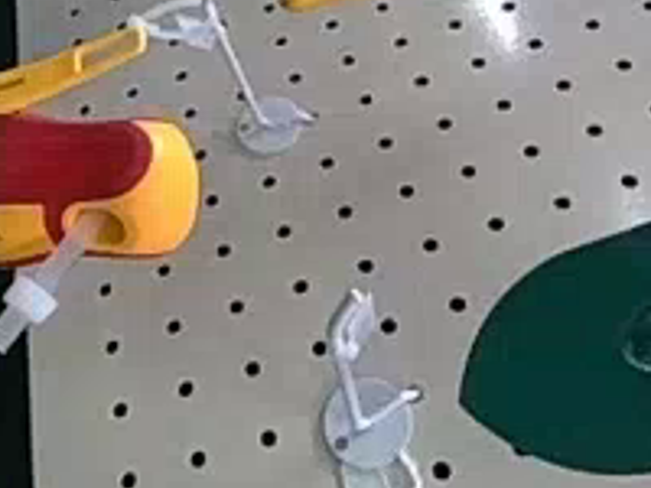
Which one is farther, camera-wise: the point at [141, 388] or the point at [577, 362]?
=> The point at [141, 388].
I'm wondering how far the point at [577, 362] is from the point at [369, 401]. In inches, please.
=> 3.9 inches.
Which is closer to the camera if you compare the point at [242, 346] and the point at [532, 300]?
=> The point at [532, 300].
